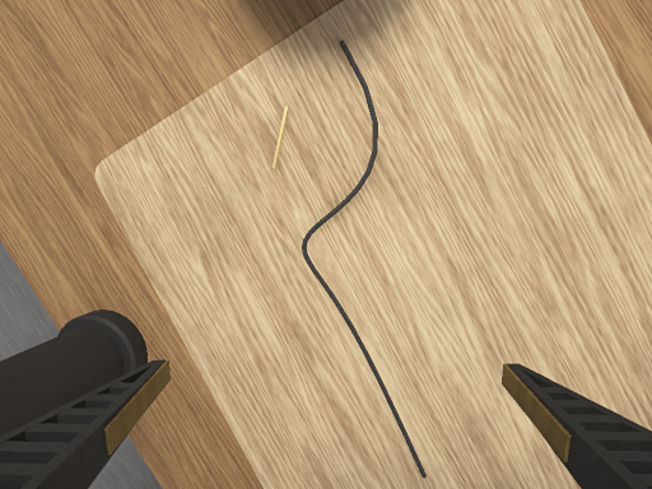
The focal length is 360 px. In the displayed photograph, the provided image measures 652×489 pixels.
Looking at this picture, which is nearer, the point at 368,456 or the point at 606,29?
the point at 606,29

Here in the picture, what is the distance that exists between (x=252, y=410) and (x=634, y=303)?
1.132 feet

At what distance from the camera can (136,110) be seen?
13.37 inches

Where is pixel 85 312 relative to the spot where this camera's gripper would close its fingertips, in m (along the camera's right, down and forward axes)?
(-0.249, 0.028, 0.254)

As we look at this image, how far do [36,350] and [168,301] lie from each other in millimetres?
106

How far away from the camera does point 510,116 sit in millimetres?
290

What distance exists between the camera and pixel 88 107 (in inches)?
13.66

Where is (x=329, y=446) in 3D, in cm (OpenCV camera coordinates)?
(0.3, 19.3, 34.8)

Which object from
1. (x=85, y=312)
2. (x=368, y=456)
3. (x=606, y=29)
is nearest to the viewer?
(x=606, y=29)

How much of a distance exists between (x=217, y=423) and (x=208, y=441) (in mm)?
23

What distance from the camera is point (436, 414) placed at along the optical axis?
0.328 metres

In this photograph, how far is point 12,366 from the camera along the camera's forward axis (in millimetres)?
267

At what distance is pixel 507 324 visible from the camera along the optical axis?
0.309m

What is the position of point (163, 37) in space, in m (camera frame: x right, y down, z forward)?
(-0.146, -0.186, 0.327)

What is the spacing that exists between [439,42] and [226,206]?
0.745 feet

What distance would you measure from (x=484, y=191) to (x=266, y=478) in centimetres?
34.0

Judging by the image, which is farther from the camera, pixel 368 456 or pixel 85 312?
pixel 85 312

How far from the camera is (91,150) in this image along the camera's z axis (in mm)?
352

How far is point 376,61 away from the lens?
0.301 metres

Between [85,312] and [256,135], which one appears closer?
[256,135]

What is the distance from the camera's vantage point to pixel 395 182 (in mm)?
310

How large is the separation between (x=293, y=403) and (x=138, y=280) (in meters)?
0.194

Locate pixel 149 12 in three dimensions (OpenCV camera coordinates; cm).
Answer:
(-15.8, -20.8, 32.7)

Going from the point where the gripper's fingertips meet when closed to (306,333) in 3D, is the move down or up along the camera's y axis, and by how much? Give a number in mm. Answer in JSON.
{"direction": "down", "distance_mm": 40}

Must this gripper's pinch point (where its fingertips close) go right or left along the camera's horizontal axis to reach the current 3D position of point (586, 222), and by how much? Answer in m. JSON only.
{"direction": "right", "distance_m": 0.205}

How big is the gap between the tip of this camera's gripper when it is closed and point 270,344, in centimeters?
23.8

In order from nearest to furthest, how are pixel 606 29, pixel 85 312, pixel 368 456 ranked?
pixel 606 29 < pixel 368 456 < pixel 85 312
